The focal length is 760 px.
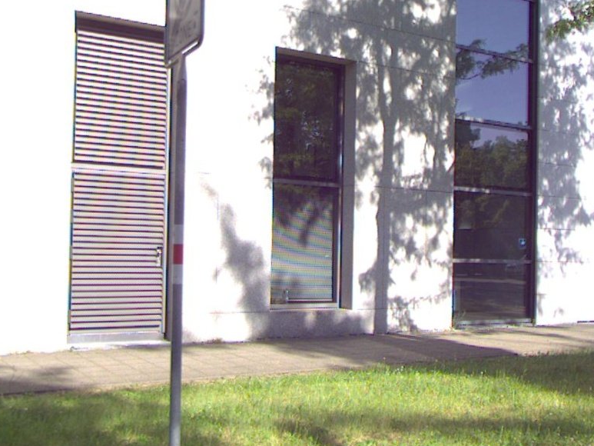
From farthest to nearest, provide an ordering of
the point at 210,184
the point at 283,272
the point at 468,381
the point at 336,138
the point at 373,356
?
the point at 283,272 > the point at 336,138 > the point at 210,184 > the point at 373,356 > the point at 468,381

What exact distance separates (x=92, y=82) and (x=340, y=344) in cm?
487

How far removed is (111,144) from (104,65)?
1.02 metres

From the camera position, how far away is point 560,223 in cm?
1472

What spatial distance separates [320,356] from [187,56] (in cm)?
613

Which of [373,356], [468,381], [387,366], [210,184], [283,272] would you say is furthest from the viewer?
[283,272]

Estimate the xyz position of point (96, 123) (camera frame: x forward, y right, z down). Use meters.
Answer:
(10.11, -2.70, -1.28)

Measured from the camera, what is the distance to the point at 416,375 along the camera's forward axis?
7.80 meters

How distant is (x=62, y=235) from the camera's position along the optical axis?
9.63 m

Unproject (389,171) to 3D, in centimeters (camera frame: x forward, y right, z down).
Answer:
(1248, 152, -80)

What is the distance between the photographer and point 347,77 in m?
12.2

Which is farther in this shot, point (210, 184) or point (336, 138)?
point (336, 138)

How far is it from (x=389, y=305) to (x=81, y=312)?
5.06 metres

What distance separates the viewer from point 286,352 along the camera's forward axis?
9.72m

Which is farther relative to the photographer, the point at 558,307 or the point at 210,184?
the point at 558,307

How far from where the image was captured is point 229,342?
10543 mm

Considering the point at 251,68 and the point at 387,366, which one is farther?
the point at 251,68

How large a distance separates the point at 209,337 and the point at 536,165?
287 inches

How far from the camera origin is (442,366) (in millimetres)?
8533

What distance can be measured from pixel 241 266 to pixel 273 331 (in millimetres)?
1076

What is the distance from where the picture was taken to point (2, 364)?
838cm

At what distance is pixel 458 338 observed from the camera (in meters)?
11.4

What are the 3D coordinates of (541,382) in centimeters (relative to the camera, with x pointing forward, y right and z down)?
(759, 244, 153)
